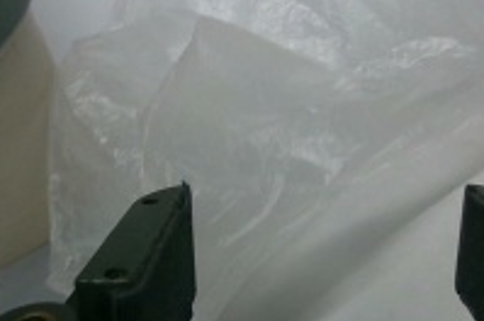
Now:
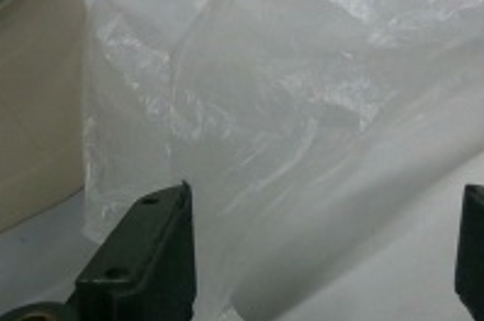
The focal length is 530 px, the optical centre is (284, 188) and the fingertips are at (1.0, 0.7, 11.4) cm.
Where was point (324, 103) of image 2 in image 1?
[291, 159]
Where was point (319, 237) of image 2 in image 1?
[288, 288]
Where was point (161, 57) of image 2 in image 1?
[129, 112]
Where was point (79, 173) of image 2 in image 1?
[43, 228]
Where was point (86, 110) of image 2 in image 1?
[51, 166]
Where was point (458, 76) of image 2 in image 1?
[420, 126]
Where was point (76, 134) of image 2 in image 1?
[42, 192]
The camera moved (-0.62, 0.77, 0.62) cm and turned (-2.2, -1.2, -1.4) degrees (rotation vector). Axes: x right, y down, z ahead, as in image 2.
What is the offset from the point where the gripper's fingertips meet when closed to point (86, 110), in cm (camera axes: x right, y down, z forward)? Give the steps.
Match in image 1: (51, 166)
Lens distortion: small
With the camera's turn undone = (51, 166) rotated by (2.2, 1.2, 1.4) degrees = (64, 140)
Disparity in y = 140 - 110 = 30 px
Pixels from centre = 140 - 188 = -48 px
Depth = (focal length * move down - pixels from centre * move ahead) / disparity = (530 * 0.77 - (-48) * 0.62) / 30 = (408.1 - (-29.76)) / 30 = 437.86 / 30 = 14.6 cm
Right of the camera = (x - centre x) * depth / focal length = (86 - 284) * 14.6 / 530 = -5.5 cm
Down from the camera = (y - centre y) * depth / focal length = (110 - 188) * 14.6 / 530 = -2.1 cm
From the fingertips = (right, down, depth) - fingertips = (-5.5, -2.1, 14.6) - (1.0, 0.7, 11.4) = (-6.5, -2.8, 3.2) cm
Between the fingers? no
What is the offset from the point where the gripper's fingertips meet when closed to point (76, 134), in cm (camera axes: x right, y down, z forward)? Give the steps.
Match in image 1: (42, 192)
Lens distortion: small
With the camera's turn undone = (42, 192) rotated by (2.2, 1.2, 1.4) degrees = (55, 166)
Disparity in y = 166 - 134 = 32 px
Pixels from centre = 166 - 188 = -22 px
Depth = (focal length * move down - pixels from centre * move ahead) / disparity = (530 * 0.77 - (-22) * 0.62) / 32 = (408.1 - (-13.64)) / 32 = 421.74 / 32 = 13.2 cm
Right of the camera = (x - centre x) * depth / focal length = (76 - 284) * 13.2 / 530 = -5.2 cm
Down from the camera = (y - centre y) * depth / focal length = (134 - 188) * 13.2 / 530 = -1.3 cm
From the fingertips = (right, down, depth) - fingertips = (-5.2, -1.3, 13.2) - (1.0, 0.7, 11.4) = (-6.2, -2.0, 1.8) cm
Between the fingers? no
